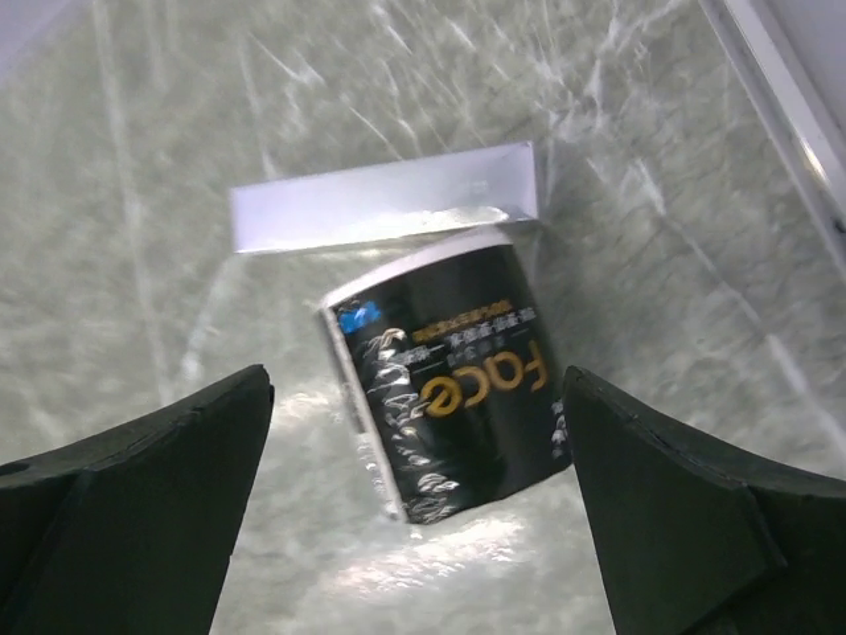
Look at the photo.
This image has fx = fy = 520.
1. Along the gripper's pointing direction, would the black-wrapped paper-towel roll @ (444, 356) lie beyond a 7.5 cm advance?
no
